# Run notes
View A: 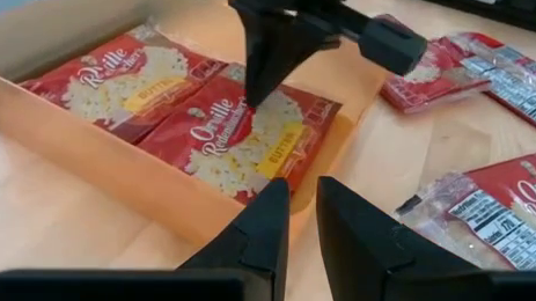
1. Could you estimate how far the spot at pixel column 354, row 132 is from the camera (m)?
0.295
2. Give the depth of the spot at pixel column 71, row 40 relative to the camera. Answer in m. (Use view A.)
0.305
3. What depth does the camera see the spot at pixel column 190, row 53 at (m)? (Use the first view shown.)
0.336
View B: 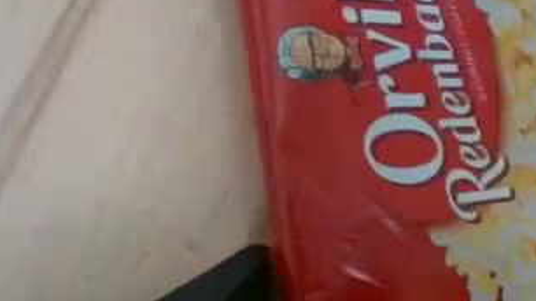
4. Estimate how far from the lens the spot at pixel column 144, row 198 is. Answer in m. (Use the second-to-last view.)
0.213
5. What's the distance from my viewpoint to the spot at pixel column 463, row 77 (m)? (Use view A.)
0.358
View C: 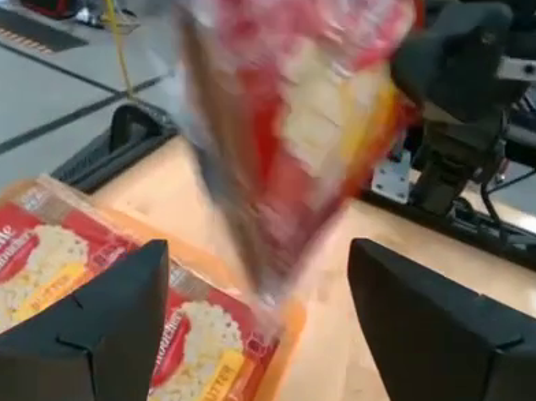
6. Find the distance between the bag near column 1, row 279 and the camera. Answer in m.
0.258
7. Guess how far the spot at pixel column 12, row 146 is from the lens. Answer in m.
1.913
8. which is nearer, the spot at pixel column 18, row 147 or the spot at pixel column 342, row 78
spot at pixel column 342, row 78
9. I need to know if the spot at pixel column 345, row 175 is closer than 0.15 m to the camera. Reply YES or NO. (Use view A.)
NO
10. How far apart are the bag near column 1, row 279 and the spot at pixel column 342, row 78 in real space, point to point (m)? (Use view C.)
0.232
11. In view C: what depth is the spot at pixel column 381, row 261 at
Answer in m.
0.093
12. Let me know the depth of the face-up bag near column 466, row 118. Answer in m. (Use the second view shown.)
0.105
